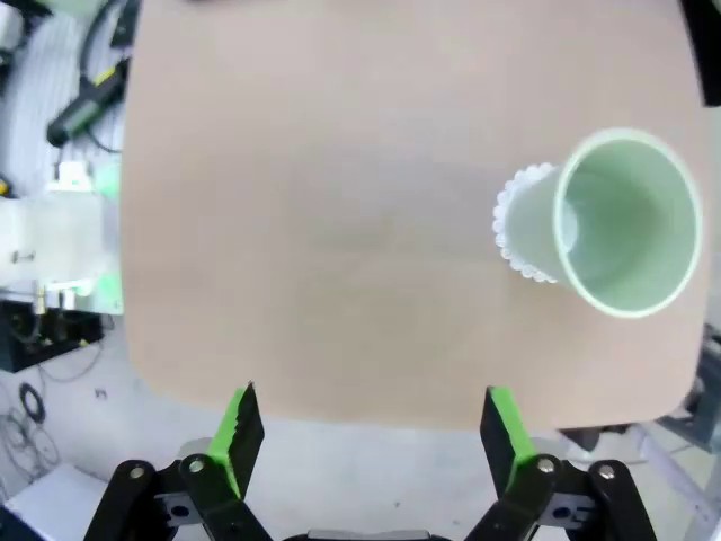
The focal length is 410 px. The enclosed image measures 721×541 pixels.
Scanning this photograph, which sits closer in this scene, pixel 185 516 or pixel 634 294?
pixel 185 516

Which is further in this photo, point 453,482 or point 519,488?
point 453,482

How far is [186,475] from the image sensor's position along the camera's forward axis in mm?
91

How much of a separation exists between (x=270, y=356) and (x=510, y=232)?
235mm

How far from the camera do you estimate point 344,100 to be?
0.328 meters

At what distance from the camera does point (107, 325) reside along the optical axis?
144.8 cm

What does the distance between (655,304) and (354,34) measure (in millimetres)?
317

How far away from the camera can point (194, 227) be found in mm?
360

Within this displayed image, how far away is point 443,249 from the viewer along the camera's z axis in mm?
332

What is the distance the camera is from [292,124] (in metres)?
0.337

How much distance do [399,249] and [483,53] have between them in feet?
0.622

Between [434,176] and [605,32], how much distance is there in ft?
0.753

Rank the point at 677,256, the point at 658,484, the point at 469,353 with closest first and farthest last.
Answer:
the point at 677,256 < the point at 469,353 < the point at 658,484

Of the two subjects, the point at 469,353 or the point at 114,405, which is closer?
the point at 469,353

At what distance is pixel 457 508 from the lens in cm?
137.2

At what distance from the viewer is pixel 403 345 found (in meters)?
0.347

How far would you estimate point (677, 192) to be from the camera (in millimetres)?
165

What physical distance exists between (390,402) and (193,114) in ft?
1.081

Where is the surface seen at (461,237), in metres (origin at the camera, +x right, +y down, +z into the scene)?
(0.081, -0.035, 0.329)

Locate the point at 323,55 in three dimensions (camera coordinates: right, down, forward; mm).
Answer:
(-35, -199, 326)

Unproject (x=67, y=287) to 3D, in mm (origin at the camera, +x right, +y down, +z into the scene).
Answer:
(-440, 13, 495)

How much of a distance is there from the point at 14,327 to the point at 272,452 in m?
1.164

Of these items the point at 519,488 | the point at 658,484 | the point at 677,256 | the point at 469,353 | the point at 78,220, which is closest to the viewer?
the point at 519,488
